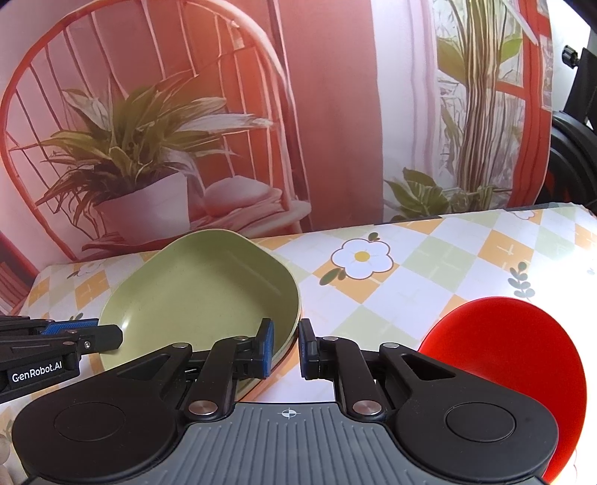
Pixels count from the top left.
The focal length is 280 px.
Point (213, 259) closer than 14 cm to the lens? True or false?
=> false
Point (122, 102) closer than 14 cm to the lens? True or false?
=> false
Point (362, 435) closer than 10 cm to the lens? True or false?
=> true
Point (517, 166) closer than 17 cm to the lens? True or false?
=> false
